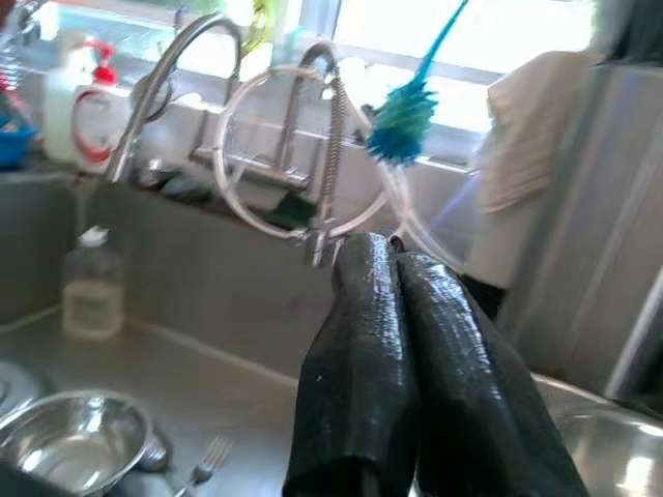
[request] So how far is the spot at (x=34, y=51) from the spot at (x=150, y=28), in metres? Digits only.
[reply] 0.242
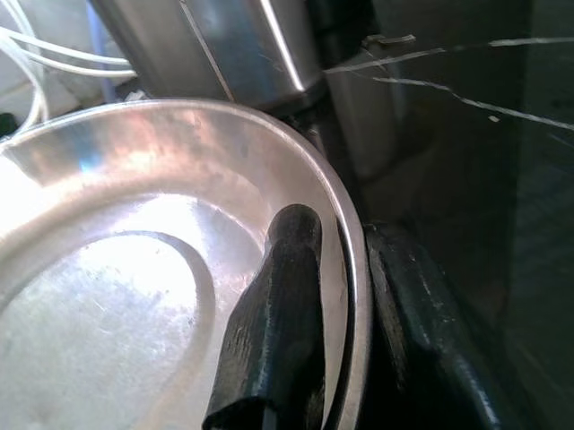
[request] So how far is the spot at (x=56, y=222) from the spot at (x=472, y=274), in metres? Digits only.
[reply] 0.180
